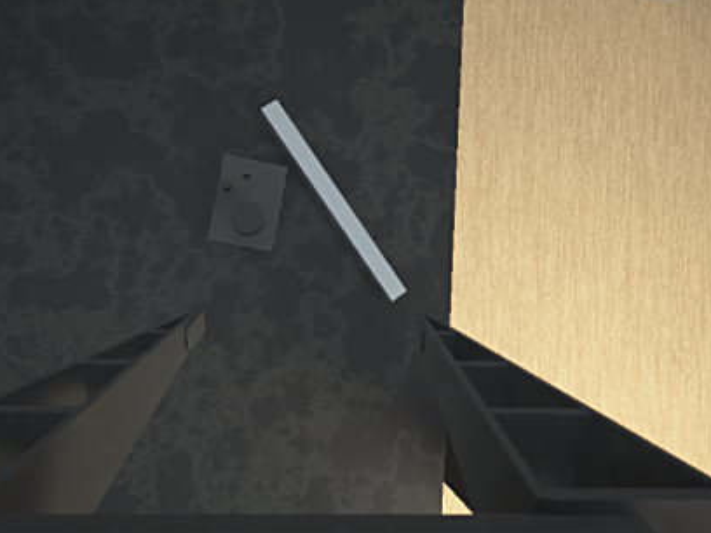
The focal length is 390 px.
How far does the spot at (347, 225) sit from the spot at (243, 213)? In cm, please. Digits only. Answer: 10
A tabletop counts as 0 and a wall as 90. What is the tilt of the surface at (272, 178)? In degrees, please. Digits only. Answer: 0
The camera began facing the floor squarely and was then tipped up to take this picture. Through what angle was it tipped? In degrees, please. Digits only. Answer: 12
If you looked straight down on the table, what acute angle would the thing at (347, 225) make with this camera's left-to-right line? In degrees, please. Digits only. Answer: 55
